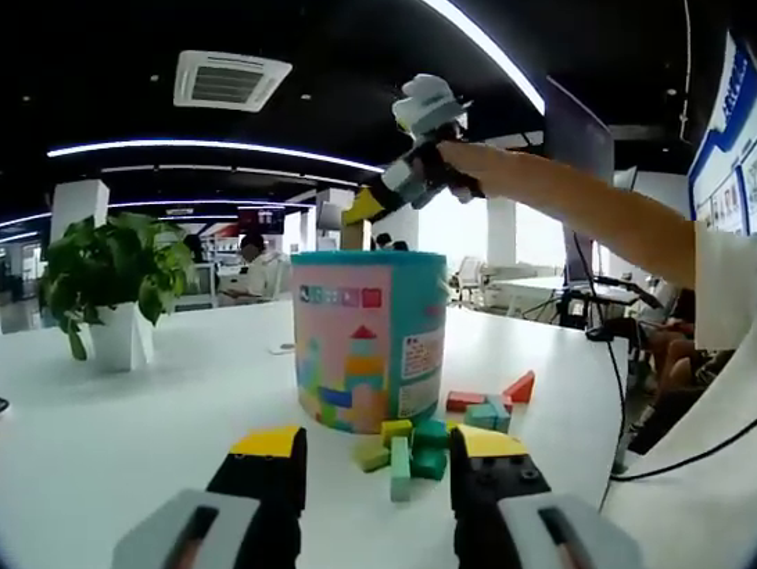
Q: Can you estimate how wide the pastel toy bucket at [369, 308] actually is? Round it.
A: 0.17 metres
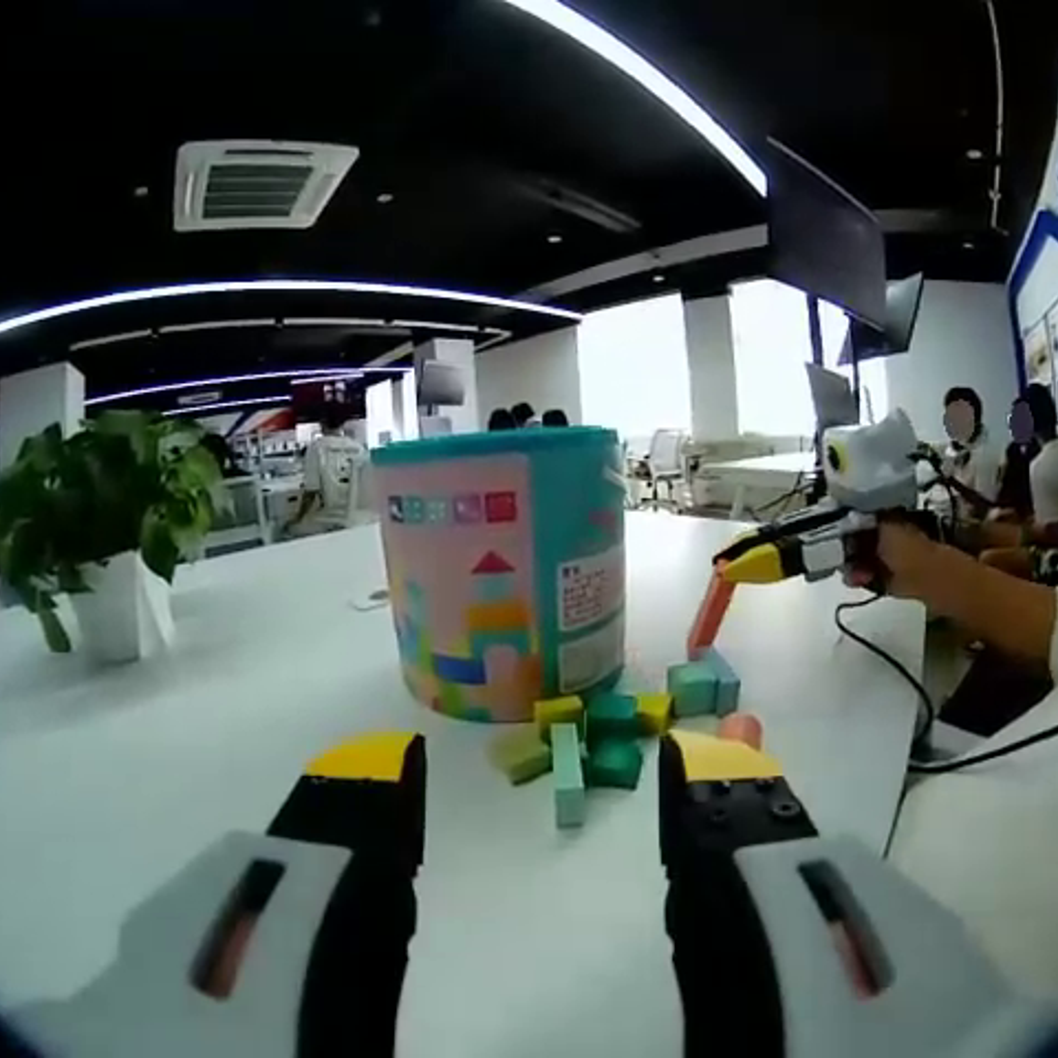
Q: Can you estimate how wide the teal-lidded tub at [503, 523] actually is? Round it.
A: 0.17 metres
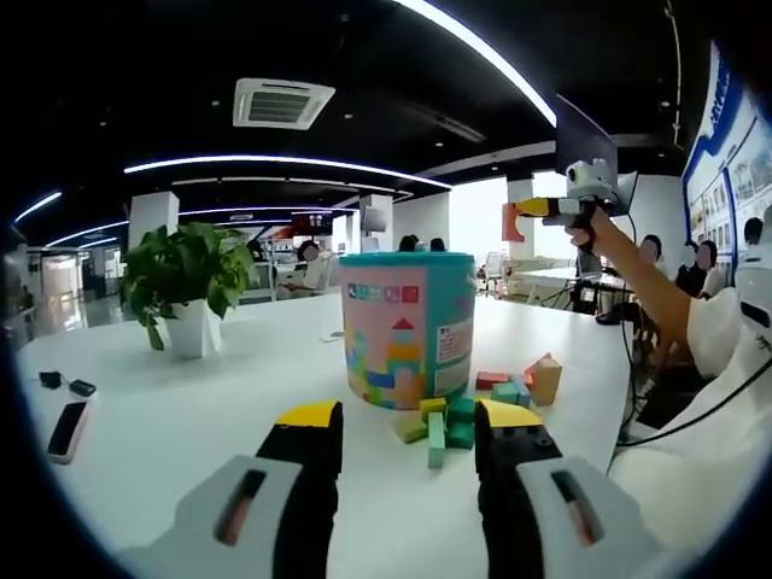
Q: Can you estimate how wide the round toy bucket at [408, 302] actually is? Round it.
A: 0.17 metres
